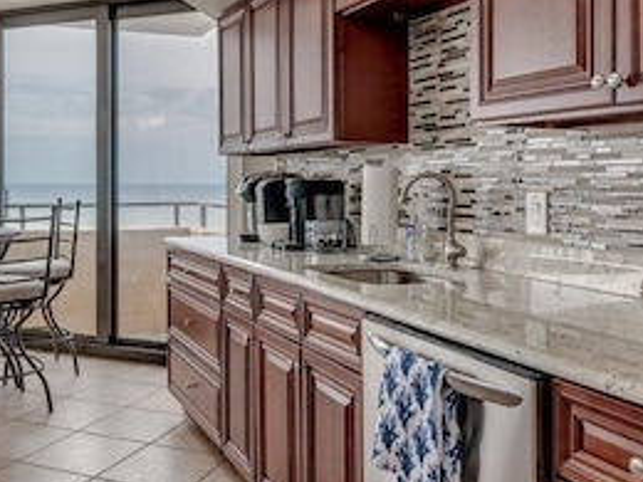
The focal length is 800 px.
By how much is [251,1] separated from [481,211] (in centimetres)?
175

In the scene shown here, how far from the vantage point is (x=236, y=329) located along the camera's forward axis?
3.00 meters

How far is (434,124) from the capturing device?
292 centimetres

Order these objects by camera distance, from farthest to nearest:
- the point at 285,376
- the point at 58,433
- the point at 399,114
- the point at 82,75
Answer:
1. the point at 82,75
2. the point at 58,433
3. the point at 399,114
4. the point at 285,376

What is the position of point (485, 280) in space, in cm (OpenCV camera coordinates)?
(46, 10, 236)

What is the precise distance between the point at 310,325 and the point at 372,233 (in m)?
0.86

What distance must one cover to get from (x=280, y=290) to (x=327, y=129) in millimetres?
738

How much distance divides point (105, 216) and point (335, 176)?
6.32 feet

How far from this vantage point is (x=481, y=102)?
2.14m

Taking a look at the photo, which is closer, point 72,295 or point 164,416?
point 164,416

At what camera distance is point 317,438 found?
2350mm

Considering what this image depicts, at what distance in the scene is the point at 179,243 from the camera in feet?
12.0

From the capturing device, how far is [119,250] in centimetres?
499

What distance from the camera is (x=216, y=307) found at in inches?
126

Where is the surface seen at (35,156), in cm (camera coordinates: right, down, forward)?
(-194, -57, 522)

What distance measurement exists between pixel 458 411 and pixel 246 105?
2.50 metres

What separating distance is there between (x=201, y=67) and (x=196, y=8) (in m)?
0.59

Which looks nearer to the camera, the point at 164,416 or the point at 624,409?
the point at 624,409

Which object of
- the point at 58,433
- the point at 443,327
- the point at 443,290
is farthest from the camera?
the point at 58,433

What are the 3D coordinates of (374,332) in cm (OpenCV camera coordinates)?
(12, 21, 196)

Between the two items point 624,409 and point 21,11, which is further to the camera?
point 21,11

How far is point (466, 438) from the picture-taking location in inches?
64.3

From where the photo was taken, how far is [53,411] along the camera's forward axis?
3.92m
